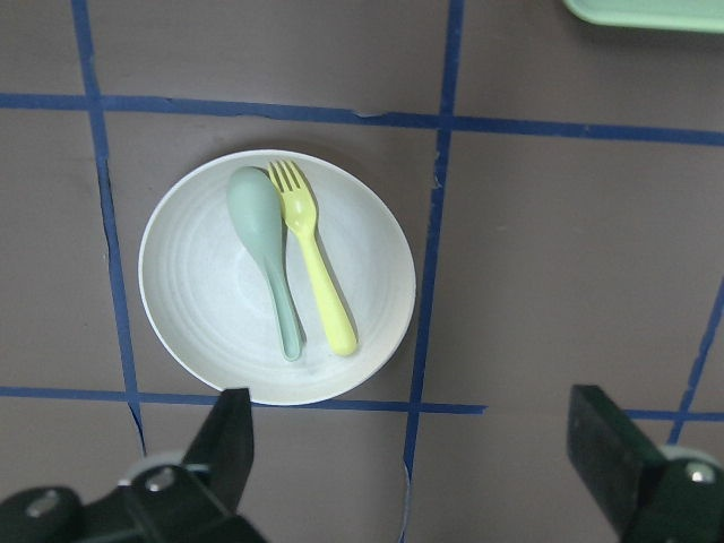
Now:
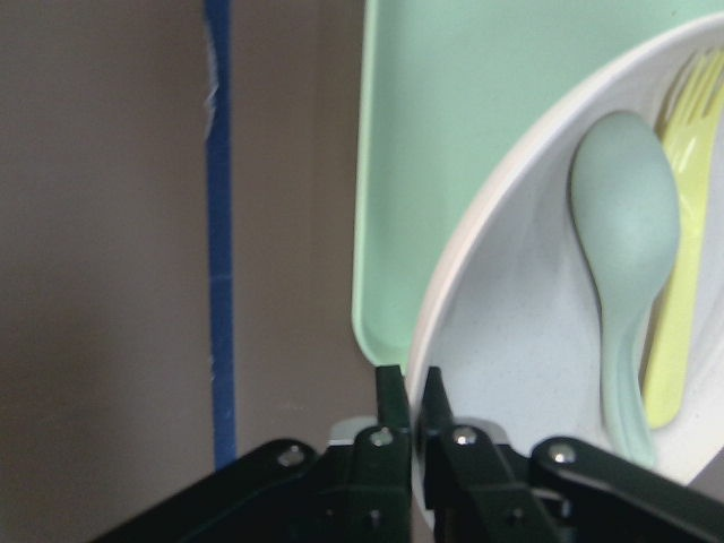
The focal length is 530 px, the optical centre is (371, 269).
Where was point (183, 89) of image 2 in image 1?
out of view
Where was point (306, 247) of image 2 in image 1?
out of view
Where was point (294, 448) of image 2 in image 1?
on the gripper
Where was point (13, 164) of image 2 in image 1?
out of view
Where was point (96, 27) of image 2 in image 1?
out of view
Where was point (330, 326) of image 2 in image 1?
out of view
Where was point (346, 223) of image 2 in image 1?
out of view
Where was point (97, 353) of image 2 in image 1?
out of view
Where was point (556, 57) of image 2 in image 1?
out of view
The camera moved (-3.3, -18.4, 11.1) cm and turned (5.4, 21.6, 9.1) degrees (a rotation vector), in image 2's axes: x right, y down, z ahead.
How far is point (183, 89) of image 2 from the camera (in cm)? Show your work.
In image 1: out of view, so can't triangulate
Estimated depth ≈ 20.0 cm
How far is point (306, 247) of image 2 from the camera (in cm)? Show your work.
In image 1: out of view, so can't triangulate
Estimated depth ≈ 23.7 cm
